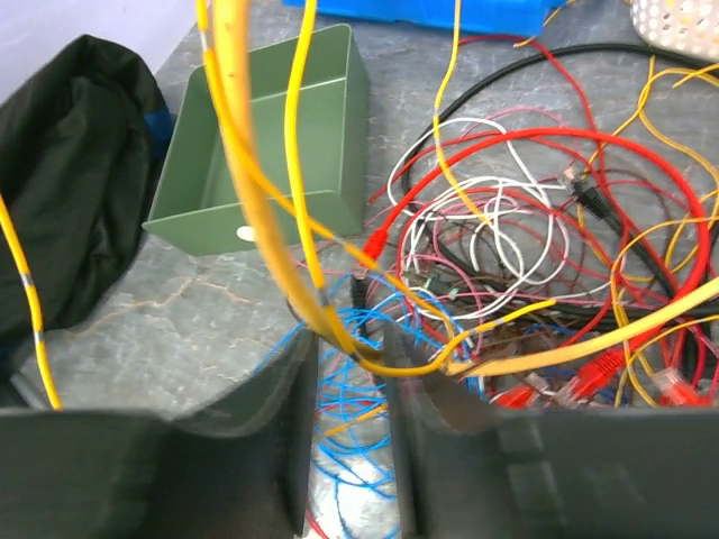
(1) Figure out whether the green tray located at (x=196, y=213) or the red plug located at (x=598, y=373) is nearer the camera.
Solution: I'd say the red plug.
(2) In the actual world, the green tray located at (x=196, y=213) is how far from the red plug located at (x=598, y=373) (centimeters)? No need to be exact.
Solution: Estimated: 31 cm.
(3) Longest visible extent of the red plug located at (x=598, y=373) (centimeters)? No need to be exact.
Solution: Probably 5 cm.
